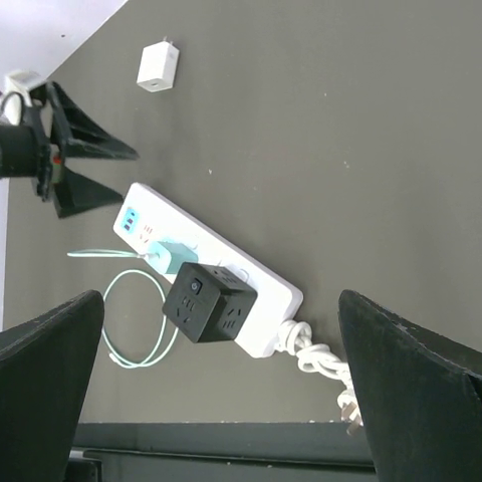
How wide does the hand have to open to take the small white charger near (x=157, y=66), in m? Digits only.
0.059
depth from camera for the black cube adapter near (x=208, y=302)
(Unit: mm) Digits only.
363
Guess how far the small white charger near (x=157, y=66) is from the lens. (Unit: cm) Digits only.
56.9
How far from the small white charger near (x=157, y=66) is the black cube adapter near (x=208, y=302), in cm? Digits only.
38.4
